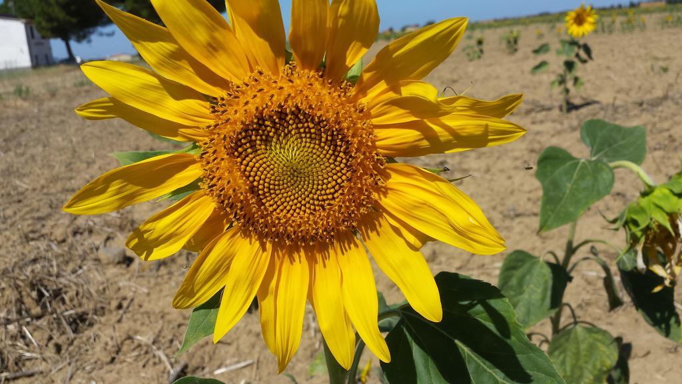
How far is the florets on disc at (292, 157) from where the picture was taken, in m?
Relative to the camera, the florets on disc at (292, 157) sits at a depth of 0.397 meters.

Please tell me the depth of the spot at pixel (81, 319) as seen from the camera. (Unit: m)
The distance from the camera to the spot at pixel (81, 319) is 0.775 meters.

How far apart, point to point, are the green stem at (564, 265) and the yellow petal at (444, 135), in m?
From the green stem at (564, 265) to the yellow petal at (444, 135) it is 0.330 meters.

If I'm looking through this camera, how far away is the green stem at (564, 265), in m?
In this image, the depth of the green stem at (564, 265) is roughly 0.641 meters.

